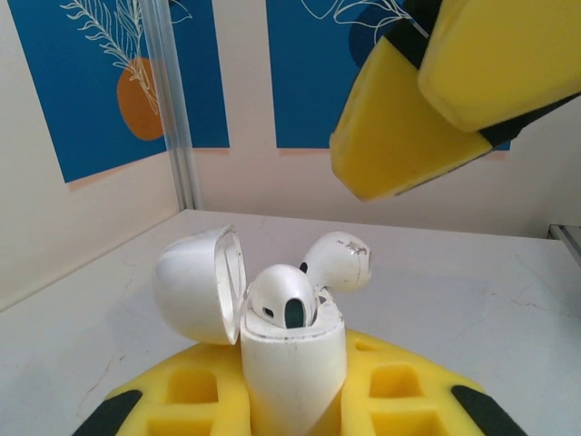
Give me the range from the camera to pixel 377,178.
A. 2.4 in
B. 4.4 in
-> B.
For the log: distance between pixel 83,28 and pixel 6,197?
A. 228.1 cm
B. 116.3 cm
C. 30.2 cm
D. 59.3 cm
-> C.
